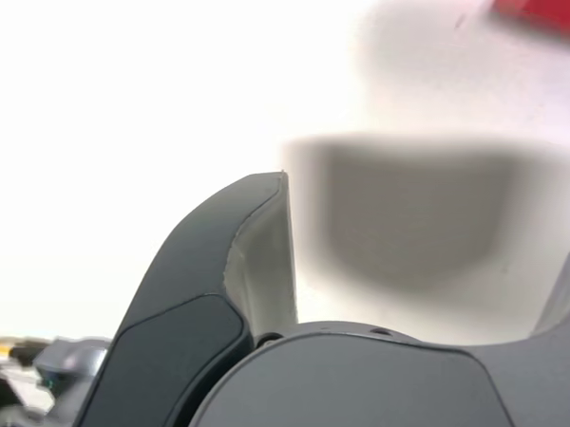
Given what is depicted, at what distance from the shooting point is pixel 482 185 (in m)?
0.18

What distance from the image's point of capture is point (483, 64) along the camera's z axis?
15.3 cm

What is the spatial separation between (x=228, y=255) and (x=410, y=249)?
0.497 ft

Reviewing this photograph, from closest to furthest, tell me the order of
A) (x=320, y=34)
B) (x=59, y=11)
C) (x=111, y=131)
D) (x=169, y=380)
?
(x=169, y=380) < (x=320, y=34) < (x=59, y=11) < (x=111, y=131)

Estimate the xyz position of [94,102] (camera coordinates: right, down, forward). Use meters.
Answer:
(-0.107, -0.063, 0.206)

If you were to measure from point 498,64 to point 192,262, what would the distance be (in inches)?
5.84

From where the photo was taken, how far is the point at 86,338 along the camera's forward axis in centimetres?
33.2

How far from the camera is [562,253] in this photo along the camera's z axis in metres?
0.19

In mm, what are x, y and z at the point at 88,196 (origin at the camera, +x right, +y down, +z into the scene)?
(-130, -11, 244)

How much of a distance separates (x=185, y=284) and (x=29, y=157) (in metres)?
0.22

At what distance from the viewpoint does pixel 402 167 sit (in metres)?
0.18

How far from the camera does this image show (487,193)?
7.12 inches

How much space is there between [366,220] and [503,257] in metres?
0.07

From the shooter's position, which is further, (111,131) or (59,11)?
(111,131)

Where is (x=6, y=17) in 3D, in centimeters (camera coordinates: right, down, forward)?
(-14.6, -10.3, 19.2)

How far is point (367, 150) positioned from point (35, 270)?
284 mm

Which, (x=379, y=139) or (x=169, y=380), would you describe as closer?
(x=169, y=380)

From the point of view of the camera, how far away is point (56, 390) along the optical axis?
313mm

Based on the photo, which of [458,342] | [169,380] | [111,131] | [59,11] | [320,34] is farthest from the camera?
[458,342]

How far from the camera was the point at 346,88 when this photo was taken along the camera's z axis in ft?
0.56

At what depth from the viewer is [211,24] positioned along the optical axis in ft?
0.56

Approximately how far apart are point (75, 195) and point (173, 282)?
0.683 ft

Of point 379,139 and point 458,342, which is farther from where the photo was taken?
point 458,342
